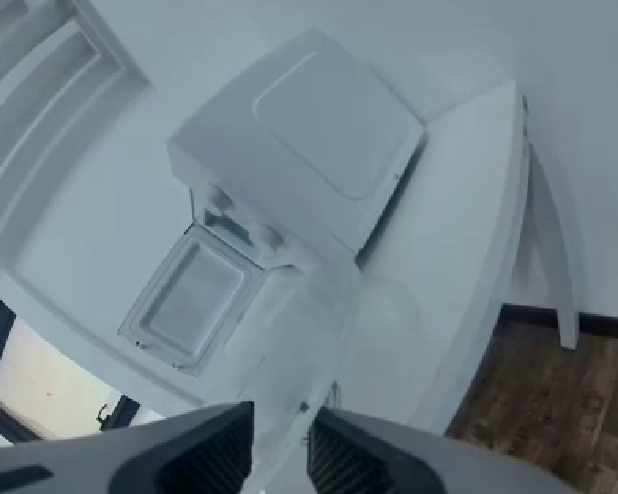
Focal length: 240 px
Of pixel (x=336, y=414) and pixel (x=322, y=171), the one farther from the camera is pixel (x=322, y=171).
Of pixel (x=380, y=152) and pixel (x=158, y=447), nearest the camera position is pixel (x=158, y=447).
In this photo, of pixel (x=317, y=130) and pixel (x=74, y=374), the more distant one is pixel (x=74, y=374).
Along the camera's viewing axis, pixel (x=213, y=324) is 0.555 m out.
